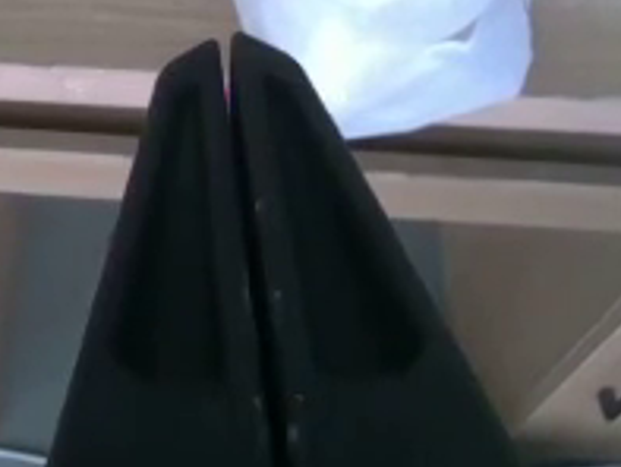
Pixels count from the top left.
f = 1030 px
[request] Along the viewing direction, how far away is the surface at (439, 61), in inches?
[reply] 17.4 inches
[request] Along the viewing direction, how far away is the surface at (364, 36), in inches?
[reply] 15.6 inches
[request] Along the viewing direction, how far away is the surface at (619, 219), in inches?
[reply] 24.4 inches
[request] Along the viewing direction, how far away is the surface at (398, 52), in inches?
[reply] 16.3 inches
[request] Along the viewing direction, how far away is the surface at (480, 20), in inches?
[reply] 17.9 inches
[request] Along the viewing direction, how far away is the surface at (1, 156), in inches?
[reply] 21.0 inches
